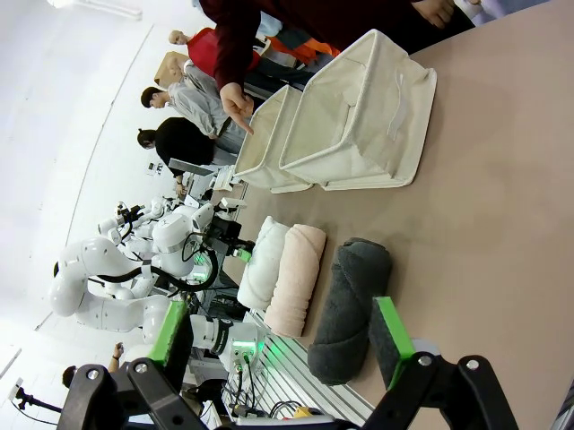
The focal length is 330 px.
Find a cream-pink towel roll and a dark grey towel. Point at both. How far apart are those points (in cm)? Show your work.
Cream-pink towel roll: pixel (303, 246), depth ~ 60.1 cm
Dark grey towel: pixel (361, 266), depth ~ 41.8 cm
Difference across the image ~ 6.9 cm
Depth difference = 60.1 - 41.8 = 18.3 cm
Straight-line distance = sqrt(difference across the image**2 + depth difference**2) = sqrt(6.9**2 + 18.3**2) = 19.6 cm
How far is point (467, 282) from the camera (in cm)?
32.8
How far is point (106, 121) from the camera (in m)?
4.030
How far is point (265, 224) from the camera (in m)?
0.790
